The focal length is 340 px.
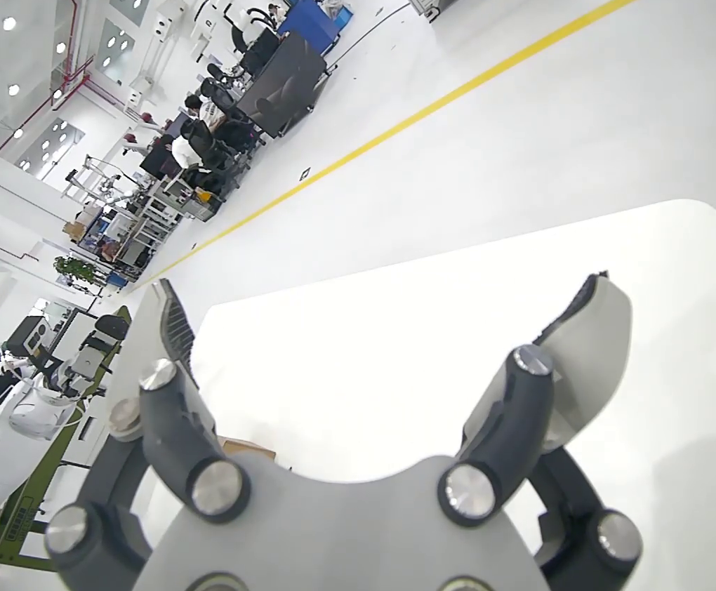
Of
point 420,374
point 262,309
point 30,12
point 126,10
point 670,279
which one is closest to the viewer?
point 670,279

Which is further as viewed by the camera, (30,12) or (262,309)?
(30,12)

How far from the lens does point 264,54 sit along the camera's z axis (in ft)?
8.63

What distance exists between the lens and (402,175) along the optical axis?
5.488 ft

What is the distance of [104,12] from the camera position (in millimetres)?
4616

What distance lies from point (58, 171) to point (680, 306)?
7.12m

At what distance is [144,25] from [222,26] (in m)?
3.71

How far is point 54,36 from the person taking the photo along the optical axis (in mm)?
4495

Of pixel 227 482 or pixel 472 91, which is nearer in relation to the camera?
pixel 227 482

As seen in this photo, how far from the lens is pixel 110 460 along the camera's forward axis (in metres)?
0.08

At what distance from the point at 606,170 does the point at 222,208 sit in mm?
3466

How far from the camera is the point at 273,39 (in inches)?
103.90

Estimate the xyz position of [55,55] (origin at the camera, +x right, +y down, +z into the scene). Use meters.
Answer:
(-4.921, -3.825, 4.723)

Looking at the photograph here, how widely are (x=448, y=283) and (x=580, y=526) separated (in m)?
0.34

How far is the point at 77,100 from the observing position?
16.584 feet

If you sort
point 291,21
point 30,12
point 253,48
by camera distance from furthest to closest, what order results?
point 30,12 > point 291,21 > point 253,48

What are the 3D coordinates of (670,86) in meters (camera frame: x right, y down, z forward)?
(0.985, -0.646, 0.888)

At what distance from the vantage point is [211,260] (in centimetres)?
295.7

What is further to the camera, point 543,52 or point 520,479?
point 543,52

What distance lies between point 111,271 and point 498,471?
18.073 ft

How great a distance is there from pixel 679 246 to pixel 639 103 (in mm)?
1134

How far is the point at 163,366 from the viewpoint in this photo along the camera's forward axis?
0.08 m

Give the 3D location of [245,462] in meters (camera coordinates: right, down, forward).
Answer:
(-0.021, 0.032, 0.067)
